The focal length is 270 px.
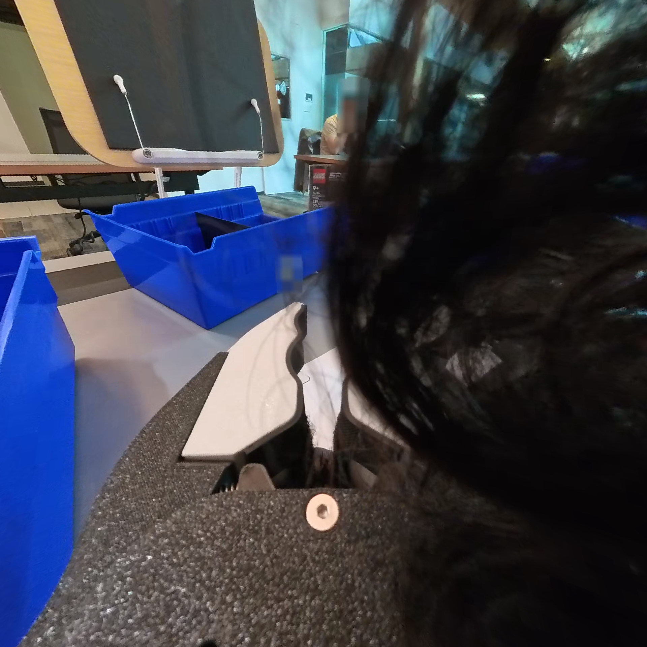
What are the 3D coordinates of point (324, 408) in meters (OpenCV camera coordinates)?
(0.001, 0.071, 0.225)

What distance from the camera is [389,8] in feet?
13.42

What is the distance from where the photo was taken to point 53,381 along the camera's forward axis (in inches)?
6.84

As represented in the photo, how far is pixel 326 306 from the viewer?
36.5 centimetres

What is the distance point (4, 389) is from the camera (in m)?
0.11

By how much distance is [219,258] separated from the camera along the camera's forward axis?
0.28 metres

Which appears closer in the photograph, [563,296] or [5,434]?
[563,296]

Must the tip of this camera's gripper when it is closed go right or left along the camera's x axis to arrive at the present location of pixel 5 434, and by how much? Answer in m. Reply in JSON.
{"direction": "left", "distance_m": 0.122}

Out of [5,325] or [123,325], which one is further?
[123,325]

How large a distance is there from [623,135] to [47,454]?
234 millimetres

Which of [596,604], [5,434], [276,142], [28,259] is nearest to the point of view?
[596,604]

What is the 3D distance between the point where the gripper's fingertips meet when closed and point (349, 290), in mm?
76

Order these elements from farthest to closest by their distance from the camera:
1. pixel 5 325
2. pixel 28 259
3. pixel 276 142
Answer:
pixel 276 142
pixel 28 259
pixel 5 325

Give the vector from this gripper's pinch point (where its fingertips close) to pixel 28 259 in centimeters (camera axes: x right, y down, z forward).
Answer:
(-19.7, -3.4, 3.7)

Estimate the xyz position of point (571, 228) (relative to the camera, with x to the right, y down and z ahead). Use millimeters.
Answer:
(42, -16, 46)

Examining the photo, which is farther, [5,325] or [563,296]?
[5,325]

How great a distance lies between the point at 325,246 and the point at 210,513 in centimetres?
41.5

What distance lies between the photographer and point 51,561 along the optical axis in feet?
0.40

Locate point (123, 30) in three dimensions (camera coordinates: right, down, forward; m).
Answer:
(-0.265, -0.389, 0.361)

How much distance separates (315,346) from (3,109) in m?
5.92

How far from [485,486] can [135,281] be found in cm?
42.6

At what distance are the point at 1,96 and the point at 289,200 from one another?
12.562ft

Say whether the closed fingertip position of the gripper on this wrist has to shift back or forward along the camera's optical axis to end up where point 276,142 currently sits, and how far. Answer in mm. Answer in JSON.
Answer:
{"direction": "forward", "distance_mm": 395}

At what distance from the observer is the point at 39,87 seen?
363.5 centimetres

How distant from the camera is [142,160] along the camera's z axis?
0.40 meters

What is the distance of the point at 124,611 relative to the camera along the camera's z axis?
1.56 inches

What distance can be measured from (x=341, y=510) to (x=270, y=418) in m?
0.03
